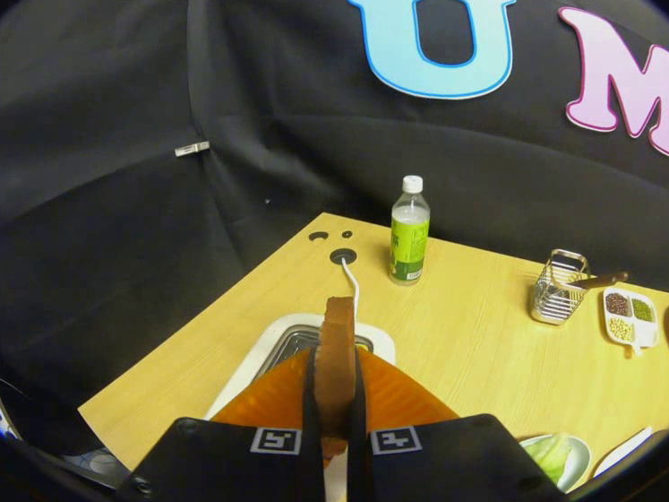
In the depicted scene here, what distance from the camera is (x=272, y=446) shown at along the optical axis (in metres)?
0.06

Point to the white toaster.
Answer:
(374, 341)

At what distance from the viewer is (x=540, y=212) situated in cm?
50.8

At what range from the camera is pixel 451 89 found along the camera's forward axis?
17.57 inches

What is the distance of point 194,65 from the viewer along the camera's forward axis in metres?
0.58

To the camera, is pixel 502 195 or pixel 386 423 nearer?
pixel 386 423

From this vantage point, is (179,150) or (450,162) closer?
(450,162)

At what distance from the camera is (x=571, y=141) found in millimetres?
384

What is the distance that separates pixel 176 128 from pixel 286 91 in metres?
0.32

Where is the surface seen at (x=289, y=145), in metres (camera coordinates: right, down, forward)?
(-0.119, -0.315, 0.719)

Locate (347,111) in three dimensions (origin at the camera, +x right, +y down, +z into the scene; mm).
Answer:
(29, -354, 584)

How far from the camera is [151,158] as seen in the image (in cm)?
62.2

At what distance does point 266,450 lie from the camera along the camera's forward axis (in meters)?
0.06

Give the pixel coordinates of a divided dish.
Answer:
(629, 317)

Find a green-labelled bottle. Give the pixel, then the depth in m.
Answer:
(408,229), 0.455 m

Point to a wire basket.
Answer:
(556, 289)

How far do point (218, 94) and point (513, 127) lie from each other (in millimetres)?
738

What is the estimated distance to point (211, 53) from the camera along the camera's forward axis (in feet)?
1.90

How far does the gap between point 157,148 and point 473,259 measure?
830mm

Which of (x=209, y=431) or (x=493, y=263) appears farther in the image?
(x=493, y=263)

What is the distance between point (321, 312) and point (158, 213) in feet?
1.77
